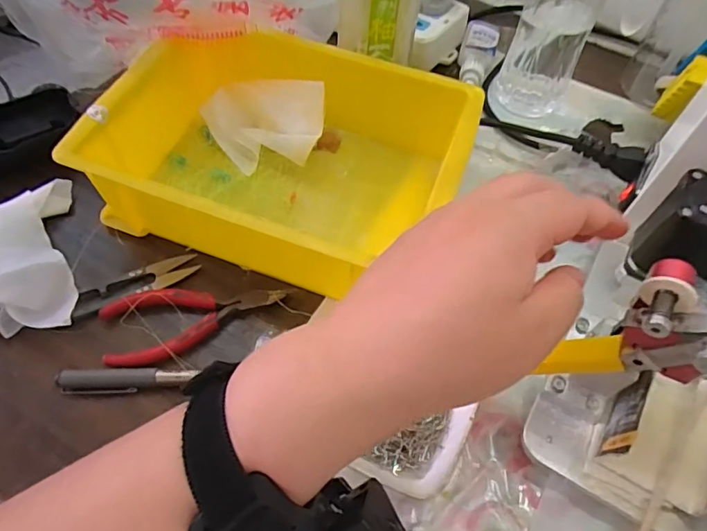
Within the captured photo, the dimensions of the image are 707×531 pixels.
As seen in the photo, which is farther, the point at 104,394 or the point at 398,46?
the point at 398,46

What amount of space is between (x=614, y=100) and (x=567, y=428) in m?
0.33

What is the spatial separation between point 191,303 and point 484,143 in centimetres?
27.3

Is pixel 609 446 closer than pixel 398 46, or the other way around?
pixel 609 446

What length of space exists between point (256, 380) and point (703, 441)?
242 mm

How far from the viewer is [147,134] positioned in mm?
384

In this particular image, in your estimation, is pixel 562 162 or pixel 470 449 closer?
pixel 470 449

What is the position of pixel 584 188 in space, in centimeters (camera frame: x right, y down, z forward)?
(18.7, -6.3, 41.1)

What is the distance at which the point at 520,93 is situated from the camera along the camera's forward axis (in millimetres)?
457

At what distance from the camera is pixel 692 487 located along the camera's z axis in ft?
0.87

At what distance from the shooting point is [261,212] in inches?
15.09

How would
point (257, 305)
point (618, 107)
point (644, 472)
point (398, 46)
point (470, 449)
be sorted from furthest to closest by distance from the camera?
point (618, 107)
point (398, 46)
point (257, 305)
point (470, 449)
point (644, 472)

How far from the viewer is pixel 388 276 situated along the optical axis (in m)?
0.20

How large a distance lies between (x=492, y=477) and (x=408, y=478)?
5.3cm

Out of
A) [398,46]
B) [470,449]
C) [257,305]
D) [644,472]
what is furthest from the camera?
[398,46]

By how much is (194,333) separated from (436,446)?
166 millimetres

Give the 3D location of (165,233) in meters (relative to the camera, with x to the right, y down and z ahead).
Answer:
(-0.136, -0.023, 0.369)

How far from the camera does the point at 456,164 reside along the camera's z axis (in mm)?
342

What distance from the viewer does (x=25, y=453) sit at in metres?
0.30

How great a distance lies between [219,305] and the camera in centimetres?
34.2

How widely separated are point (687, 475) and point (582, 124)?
0.31m

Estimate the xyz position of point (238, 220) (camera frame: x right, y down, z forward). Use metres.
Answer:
(-0.068, -0.026, 0.299)

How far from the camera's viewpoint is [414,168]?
16.31 inches
